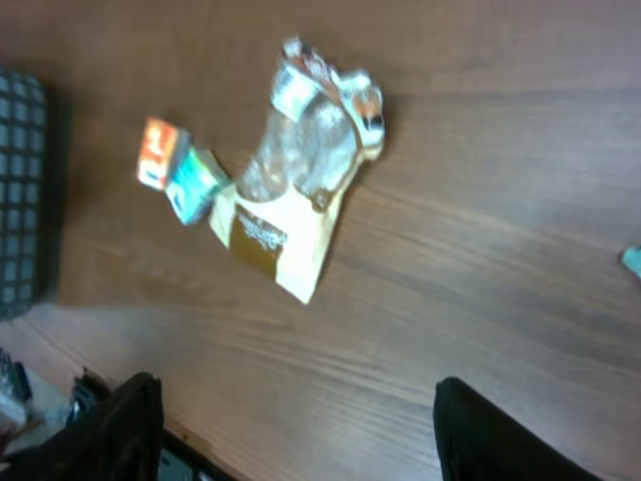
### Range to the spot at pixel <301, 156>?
The spot at pixel <301, 156> sits about 39.7 centimeters away.

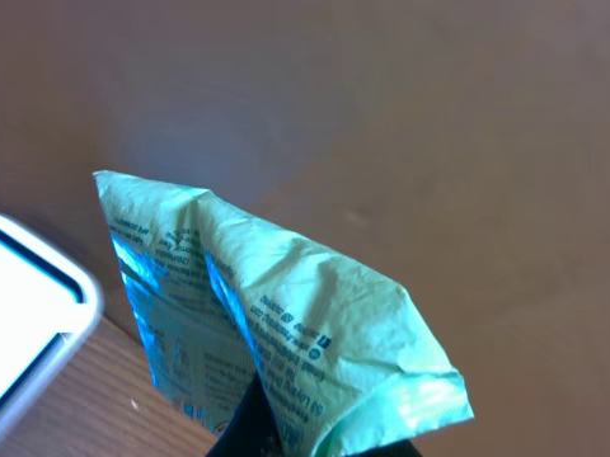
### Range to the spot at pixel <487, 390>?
The spot at pixel <487, 390> sits about 27.3 centimeters away.

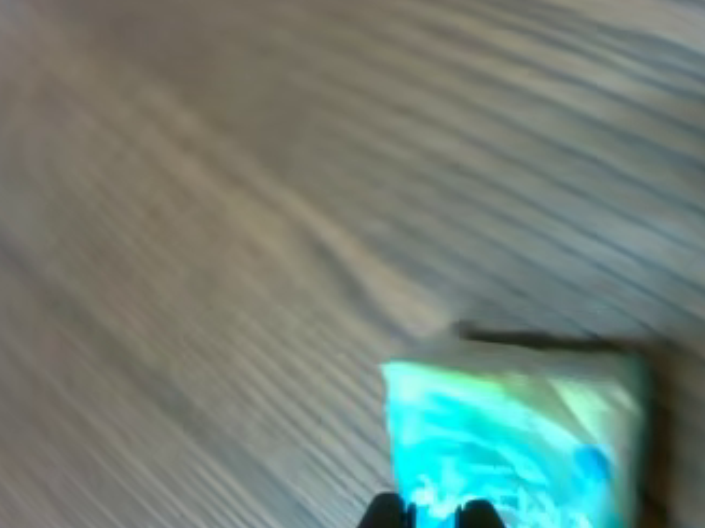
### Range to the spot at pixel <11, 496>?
The spot at pixel <11, 496> sits about 26.0 centimeters away.

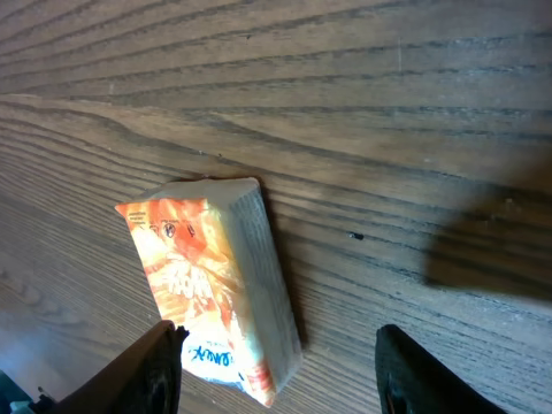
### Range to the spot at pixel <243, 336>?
The spot at pixel <243, 336> sits about 11.9 centimeters away.

